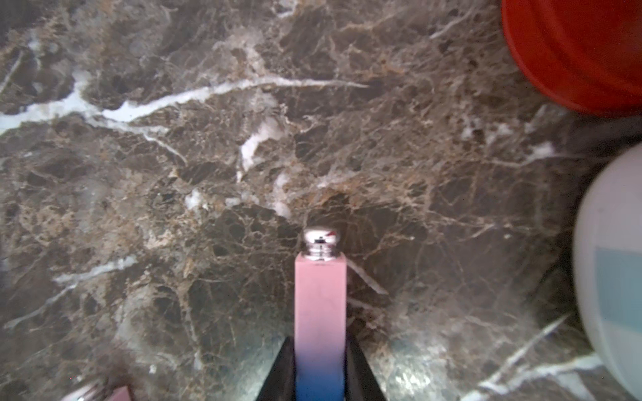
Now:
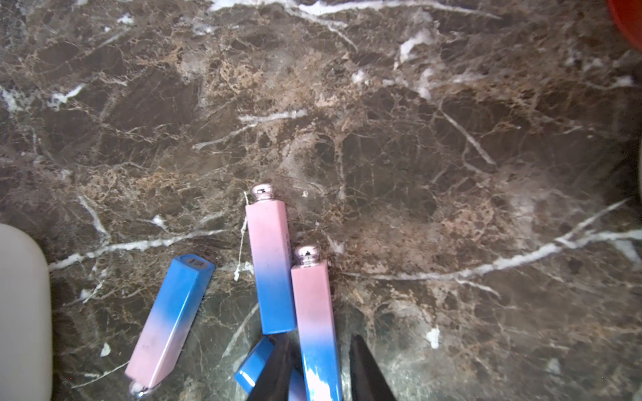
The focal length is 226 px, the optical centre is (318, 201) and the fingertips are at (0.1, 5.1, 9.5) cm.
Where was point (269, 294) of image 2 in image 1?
out of view
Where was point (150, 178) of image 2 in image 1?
out of view
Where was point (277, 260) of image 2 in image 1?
out of view
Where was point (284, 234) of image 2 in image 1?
out of view
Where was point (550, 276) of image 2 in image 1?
out of view
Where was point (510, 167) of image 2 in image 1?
[407, 295]
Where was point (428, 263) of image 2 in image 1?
out of view
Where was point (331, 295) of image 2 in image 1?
out of view
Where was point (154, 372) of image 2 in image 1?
out of view
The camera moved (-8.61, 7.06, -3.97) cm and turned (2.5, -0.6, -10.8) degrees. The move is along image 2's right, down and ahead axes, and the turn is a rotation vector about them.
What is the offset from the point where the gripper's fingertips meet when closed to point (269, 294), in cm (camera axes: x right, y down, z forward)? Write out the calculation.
Same point in image 1: out of view, so can't triangulate
Depth ≈ 12.8 cm
Right of the camera ≈ -2.8 cm
Down from the camera ≈ 5.0 cm
From the fingertips = (right, down, depth) - fingertips = (-2.8, 5.0, 12.8) - (0.1, 5.1, 9.5) = (-2.9, -0.1, 3.3) cm
Between the fingers? no
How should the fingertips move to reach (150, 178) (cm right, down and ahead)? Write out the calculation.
Same point in image 1: out of view, so can't triangulate
Depth ≈ 15.9 cm
Right of the camera = (x - centre x) × depth / focal length = (150 - 318) × 15.9 / 226 = -11.8 cm
Down from the camera = (y - centre y) × depth / focal length = (178 - 201) × 15.9 / 226 = -1.6 cm
From the fingertips = (right, down, depth) - fingertips = (-11.8, -1.6, 15.9) - (0.1, 5.1, 9.5) = (-11.9, -6.7, 6.4) cm
Between the fingers? no
